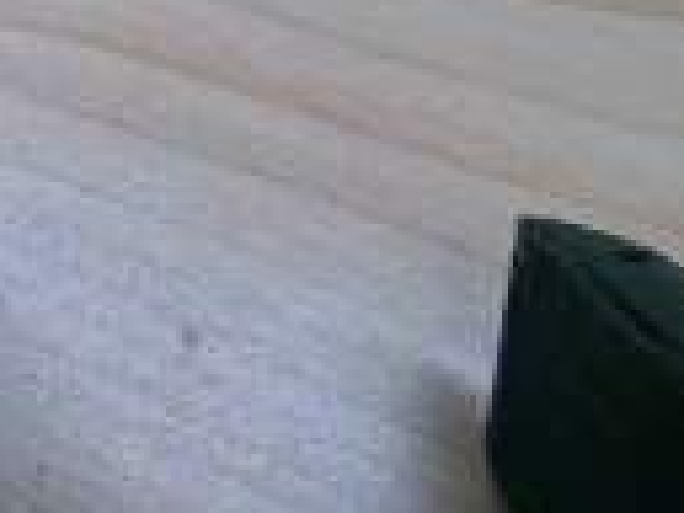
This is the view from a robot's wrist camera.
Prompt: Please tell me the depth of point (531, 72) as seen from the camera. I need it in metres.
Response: 0.136 metres

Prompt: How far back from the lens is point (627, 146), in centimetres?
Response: 13.3 centimetres

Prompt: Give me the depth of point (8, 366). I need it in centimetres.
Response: 10.7 centimetres

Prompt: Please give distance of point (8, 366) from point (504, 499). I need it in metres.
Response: 0.047 metres

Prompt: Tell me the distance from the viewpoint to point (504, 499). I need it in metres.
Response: 0.110 metres

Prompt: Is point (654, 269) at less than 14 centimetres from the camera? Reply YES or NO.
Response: YES

